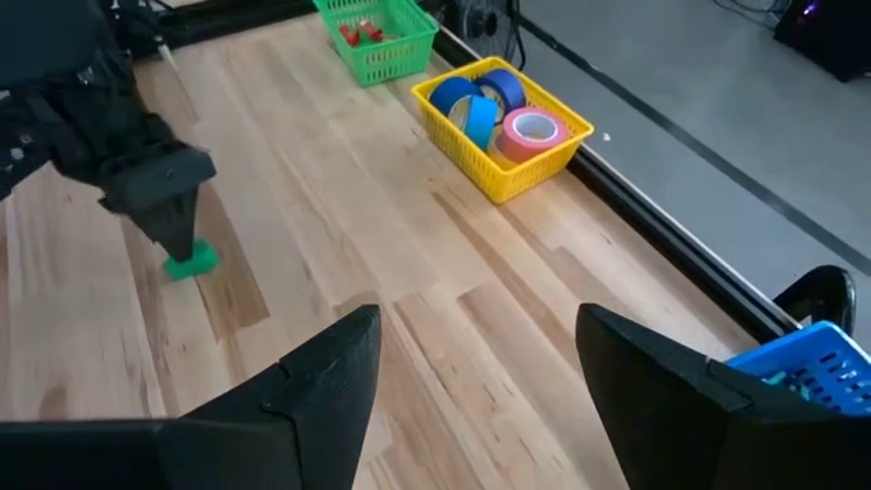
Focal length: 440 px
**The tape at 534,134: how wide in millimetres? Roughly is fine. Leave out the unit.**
63

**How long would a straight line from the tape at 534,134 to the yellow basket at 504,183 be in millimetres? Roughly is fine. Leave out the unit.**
76

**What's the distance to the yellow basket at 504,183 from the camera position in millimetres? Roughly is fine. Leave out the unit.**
389

